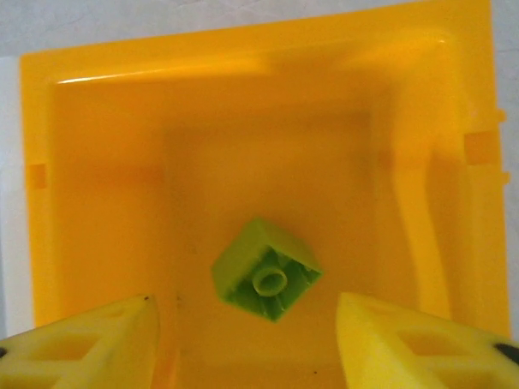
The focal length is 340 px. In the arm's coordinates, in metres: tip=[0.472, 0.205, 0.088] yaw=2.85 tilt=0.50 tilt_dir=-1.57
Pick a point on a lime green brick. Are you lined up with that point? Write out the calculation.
Lime green brick: pixel (266, 269)
Where the gripper would land: (259, 280)
Offset right in the image ≈ 0.002 m
Offset up in the image ≈ 0.004 m
Image right, in the arm's axes = (cos(yaw), sin(yaw)) = (cos(2.85), sin(2.85)) = (-0.958, 0.287)
Image up, in the arm's axes = (-sin(yaw), cos(yaw)) = (-0.287, -0.958)
Move = offset right · image right + offset up · image up = 0.002 · (-0.958, 0.287) + 0.004 · (-0.287, -0.958) = (-0.003, -0.003) m
Target = tip + move = (0.472, 0.205) + (-0.003, -0.003) = (0.469, 0.202) m
Distance to move = √((-0.003)² + (-0.003)²) = 0.004 m
Lined up (within 0.02 m)? 0.004 < 0.02, so yes
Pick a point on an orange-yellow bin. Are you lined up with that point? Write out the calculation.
Orange-yellow bin: pixel (253, 55)
Where the gripper would land: (259, 280)
Offset right in the image ≈ 0.004 m
Offset up in the image ≈ 0.067 m
Image right, in the arm's axes = (cos(yaw), sin(yaw)) = (cos(2.85), sin(2.85)) = (-0.958, 0.287)
Image up, in the arm's axes = (-sin(yaw), cos(yaw)) = (-0.287, -0.958)
Move = offset right · image right + offset up · image up = 0.004 · (-0.958, 0.287) + 0.067 · (-0.287, -0.958) = (-0.023, -0.063) m
Target = tip + move = (0.472, 0.205) + (-0.023, -0.063) = (0.449, 0.142) m
Distance to move = √((-0.023)² + (-0.063)²) = 0.067 m
Lined up (within 0.02 m)? 0.067 ≥ 0.02, so no
